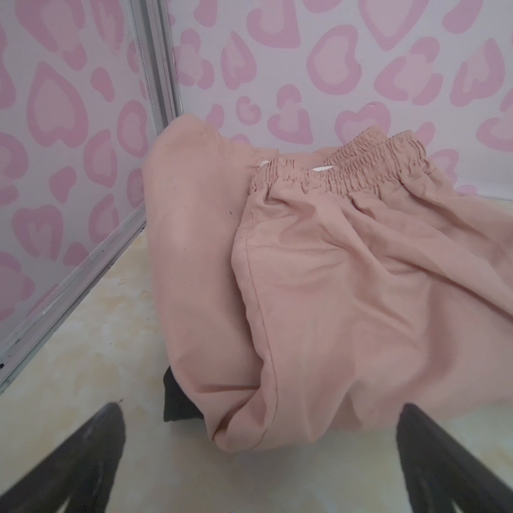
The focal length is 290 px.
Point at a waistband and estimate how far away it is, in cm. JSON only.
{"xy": [397, 161], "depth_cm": 23.7}
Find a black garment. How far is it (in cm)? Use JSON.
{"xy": [178, 408], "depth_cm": 17.7}
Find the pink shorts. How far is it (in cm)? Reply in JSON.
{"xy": [352, 293], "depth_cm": 18.6}
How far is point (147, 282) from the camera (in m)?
0.275
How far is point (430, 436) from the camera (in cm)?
7.6
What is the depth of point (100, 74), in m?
0.336
